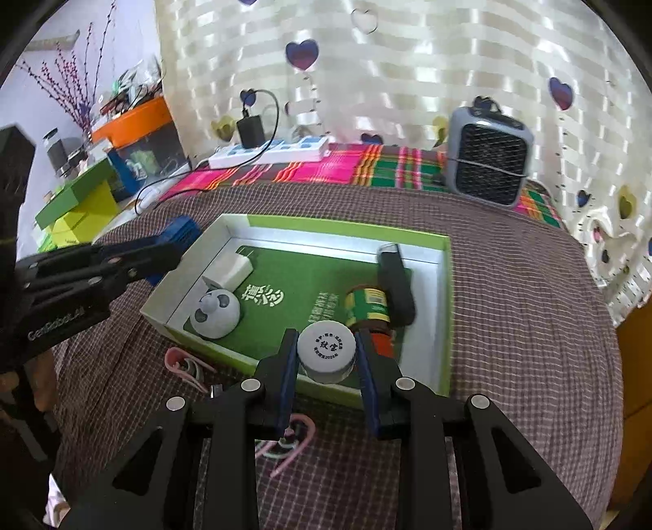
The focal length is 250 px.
- Say how far the spot at pixel (428,343) is from the spot at pixel (379,198). In cm, please.
= 20.3
- Which one is closer to the lens, the spot at pixel (428,343) or the spot at pixel (272,475), in this image?
= spot at pixel (272,475)
- please estimate depth for the spot at pixel (379,198)
In cm, please.
= 30.8
